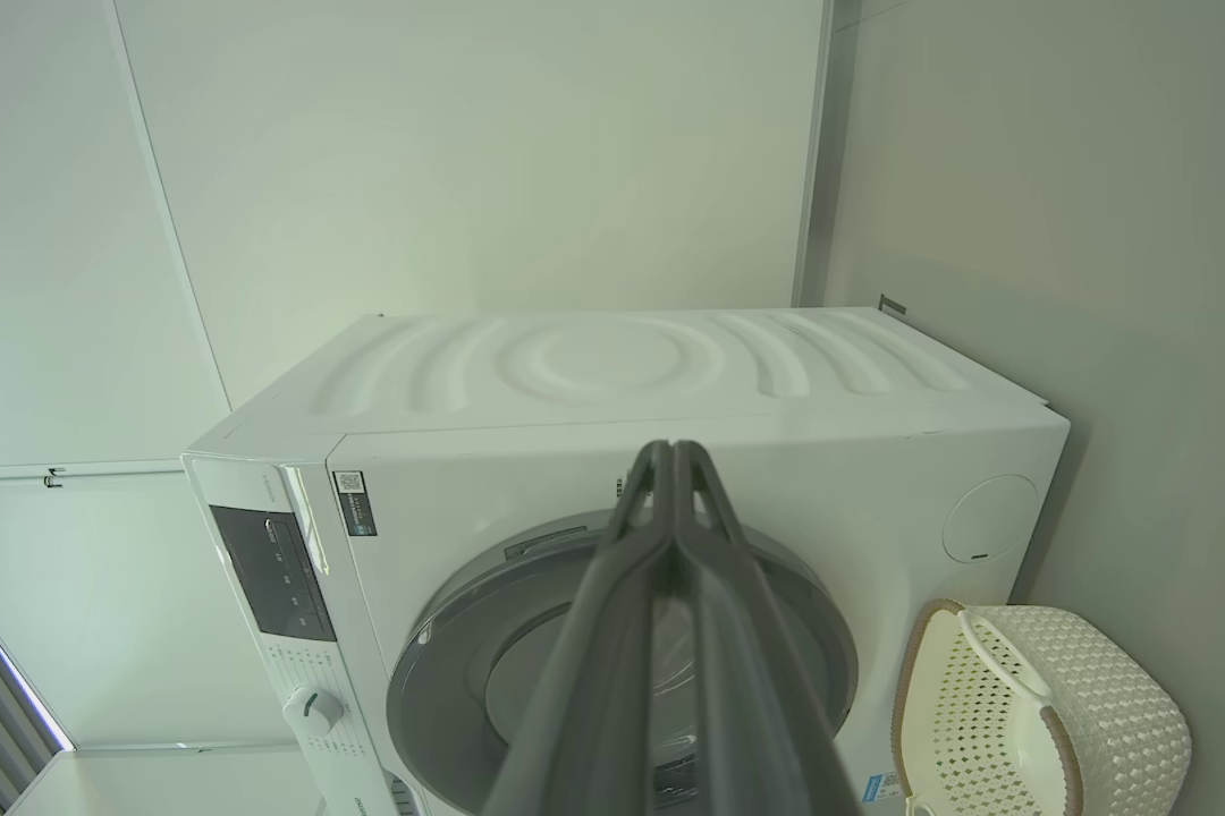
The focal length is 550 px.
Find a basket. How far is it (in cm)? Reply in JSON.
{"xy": [1089, 744], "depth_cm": 44.2}
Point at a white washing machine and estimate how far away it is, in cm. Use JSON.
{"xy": [408, 479], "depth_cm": 48.3}
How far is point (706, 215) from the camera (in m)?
1.026
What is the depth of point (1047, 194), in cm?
57.5
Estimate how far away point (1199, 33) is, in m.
0.408
